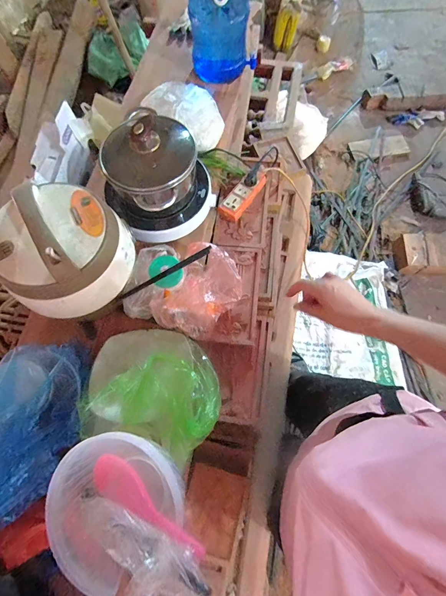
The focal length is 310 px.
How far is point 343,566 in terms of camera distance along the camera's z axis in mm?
236

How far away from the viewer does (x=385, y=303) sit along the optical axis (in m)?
1.42

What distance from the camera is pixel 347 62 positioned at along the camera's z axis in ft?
6.38

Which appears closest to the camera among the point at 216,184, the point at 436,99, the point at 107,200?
the point at 107,200

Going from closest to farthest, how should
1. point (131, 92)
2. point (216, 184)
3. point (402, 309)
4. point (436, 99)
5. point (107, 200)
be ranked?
point (107, 200)
point (216, 184)
point (131, 92)
point (402, 309)
point (436, 99)

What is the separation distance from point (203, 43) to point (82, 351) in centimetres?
90.9

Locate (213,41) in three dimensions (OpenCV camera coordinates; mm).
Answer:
(-27, -730, 874)

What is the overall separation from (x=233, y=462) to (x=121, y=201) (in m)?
0.67

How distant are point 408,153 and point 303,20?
1193mm

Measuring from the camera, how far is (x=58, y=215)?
555 mm

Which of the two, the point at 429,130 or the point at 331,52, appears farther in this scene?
the point at 331,52

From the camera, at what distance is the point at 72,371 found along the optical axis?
60.4 cm

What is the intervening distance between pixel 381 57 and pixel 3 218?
254.0 cm

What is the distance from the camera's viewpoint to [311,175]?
5.845 feet

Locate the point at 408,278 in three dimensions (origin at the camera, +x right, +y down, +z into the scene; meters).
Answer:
(0.911, -0.095, 1.504)

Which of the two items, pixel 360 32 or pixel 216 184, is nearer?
pixel 216 184

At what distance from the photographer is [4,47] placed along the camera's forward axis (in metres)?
1.88

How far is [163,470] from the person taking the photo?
385mm

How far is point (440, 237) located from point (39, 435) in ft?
5.63

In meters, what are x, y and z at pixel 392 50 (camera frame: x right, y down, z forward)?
(1.166, -1.698, 2.108)

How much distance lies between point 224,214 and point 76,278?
421 mm

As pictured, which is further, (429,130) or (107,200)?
(429,130)

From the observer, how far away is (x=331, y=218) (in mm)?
1636
